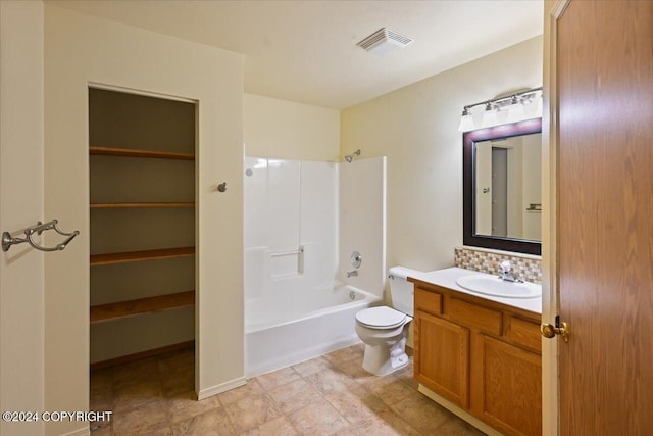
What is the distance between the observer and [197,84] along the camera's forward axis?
7.30ft

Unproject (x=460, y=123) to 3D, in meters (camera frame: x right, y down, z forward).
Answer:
(1.05, -0.74, 2.54)

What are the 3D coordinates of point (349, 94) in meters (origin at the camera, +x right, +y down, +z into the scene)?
(0.23, -1.26, 3.30)

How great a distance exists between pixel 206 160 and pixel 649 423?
2340mm

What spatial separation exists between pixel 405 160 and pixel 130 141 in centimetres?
245

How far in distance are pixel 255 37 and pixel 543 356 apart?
2.35 metres

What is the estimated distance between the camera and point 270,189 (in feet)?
11.3

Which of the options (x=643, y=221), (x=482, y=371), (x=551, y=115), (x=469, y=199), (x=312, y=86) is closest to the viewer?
(x=643, y=221)

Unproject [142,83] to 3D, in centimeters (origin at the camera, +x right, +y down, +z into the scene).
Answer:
(-117, -85, 205)

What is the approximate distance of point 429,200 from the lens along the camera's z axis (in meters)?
2.86

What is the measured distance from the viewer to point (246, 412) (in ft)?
7.04

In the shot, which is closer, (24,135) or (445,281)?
(24,135)

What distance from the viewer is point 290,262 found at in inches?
142

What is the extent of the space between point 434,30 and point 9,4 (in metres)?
2.06

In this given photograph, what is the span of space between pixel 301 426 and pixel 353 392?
495mm

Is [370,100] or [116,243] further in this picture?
[370,100]

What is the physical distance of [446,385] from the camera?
208 centimetres

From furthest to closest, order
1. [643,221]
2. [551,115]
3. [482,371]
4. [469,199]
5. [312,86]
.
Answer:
[312,86]
[469,199]
[482,371]
[551,115]
[643,221]

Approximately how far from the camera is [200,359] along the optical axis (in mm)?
2279

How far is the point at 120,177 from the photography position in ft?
8.98

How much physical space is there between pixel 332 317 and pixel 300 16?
2351 millimetres

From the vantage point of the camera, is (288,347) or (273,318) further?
(273,318)

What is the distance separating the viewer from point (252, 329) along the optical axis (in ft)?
8.54
